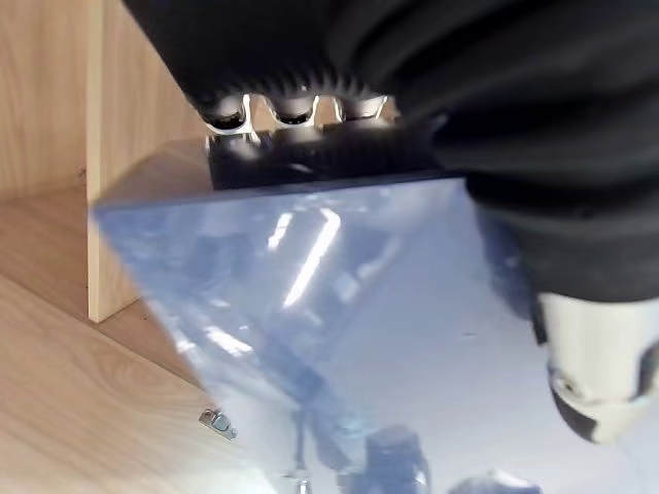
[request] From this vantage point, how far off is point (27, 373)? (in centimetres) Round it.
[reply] 42 cm
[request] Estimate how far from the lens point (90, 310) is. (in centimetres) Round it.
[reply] 50 cm
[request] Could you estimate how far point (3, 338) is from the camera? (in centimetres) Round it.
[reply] 44 cm
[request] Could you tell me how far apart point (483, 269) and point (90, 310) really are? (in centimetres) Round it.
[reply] 61 cm
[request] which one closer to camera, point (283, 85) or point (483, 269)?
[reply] point (283, 85)
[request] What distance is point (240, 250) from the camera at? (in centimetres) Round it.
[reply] 8 cm
